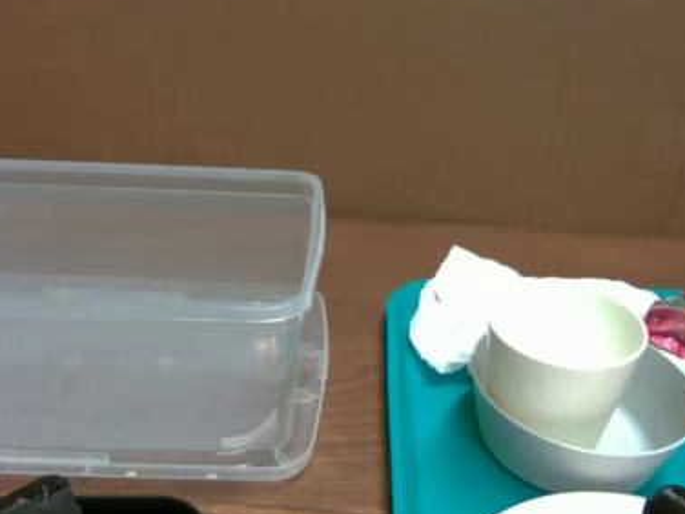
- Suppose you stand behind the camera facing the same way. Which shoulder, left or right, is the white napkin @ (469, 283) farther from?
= left
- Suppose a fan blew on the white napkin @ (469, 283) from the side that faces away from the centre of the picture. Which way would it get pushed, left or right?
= left
